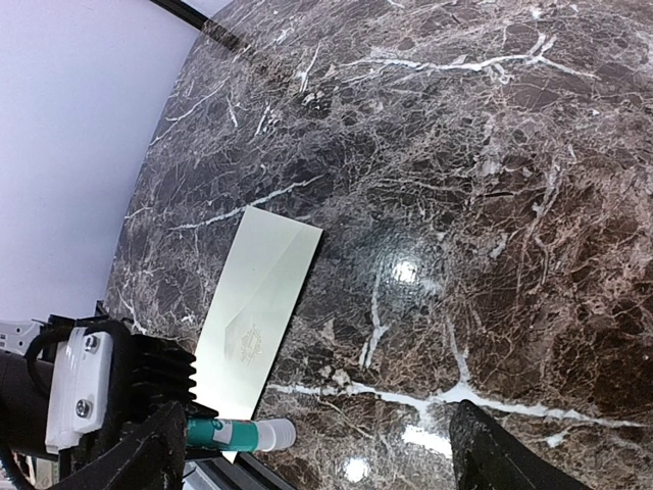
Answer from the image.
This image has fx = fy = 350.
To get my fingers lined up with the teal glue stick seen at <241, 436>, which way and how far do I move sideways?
5.0 centimeters to the left
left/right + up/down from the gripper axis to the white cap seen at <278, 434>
2.8 centimeters to the left, 12.8 centimeters down
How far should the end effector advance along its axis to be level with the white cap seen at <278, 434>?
About 8.1 centimeters
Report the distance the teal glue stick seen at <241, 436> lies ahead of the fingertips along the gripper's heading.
About 6.7 centimeters
